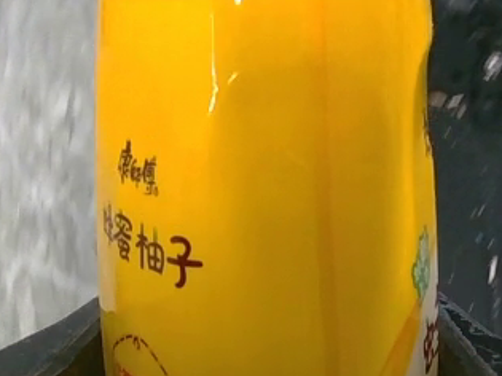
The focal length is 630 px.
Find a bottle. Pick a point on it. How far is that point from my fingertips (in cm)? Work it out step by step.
Where the fingertips would meet: pixel (283, 293), depth ≈ 14.9 cm
Bottle: pixel (266, 184), depth ≈ 7.5 cm
Ahead = object depth − fingertip depth = 7.5 − 14.9 = -7.4 cm
Right of the fingertips ≈ 0.1 cm
Down from the fingertips ≈ -2.2 cm
Distance = √(ahead² + right² + down²) = √((-7.4)² + 0.1² + (-2.2)²) = 7.7 cm
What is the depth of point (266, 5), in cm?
7.1
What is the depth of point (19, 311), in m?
0.337
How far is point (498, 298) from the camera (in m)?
0.340
